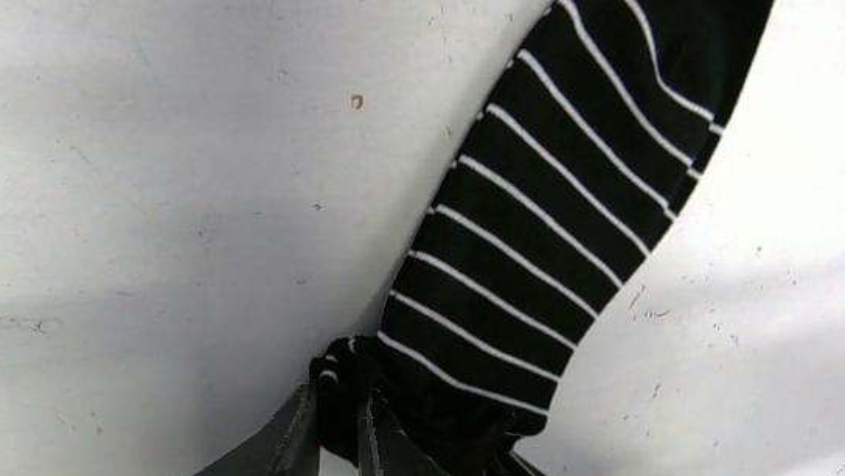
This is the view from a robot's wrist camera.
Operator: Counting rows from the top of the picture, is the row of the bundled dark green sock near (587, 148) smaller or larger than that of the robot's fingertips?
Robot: Smaller.
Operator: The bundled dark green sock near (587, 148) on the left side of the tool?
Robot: no
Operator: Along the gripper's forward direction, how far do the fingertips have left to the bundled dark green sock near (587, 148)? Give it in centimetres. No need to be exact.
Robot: About 5 cm.
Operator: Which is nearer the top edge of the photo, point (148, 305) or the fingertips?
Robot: Point (148, 305).
